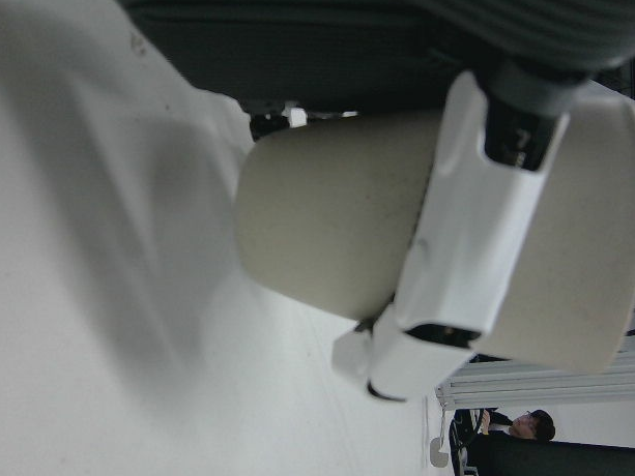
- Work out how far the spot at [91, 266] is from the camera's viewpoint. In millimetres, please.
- About 133mm.
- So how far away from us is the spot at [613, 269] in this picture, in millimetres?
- About 89mm.
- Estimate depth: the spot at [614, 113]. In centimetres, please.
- About 9.4cm.
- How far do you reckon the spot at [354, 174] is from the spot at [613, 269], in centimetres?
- About 5.4cm.
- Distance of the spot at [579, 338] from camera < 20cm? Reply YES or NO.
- YES.
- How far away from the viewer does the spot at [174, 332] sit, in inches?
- About 6.4in.
